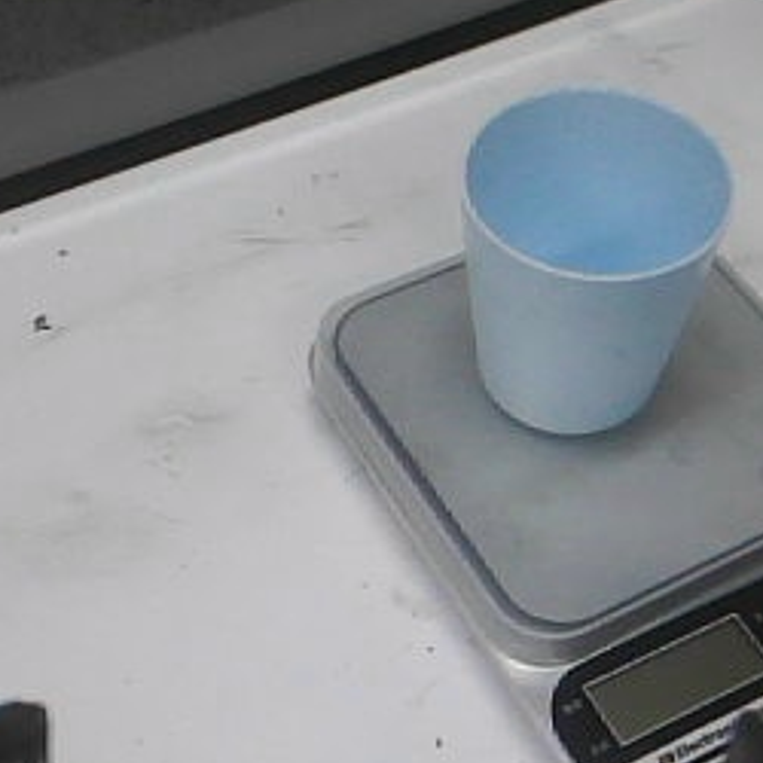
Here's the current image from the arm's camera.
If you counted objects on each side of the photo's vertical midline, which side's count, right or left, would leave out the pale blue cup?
left

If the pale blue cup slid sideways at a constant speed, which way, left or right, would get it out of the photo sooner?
right

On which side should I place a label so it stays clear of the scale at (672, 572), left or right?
left

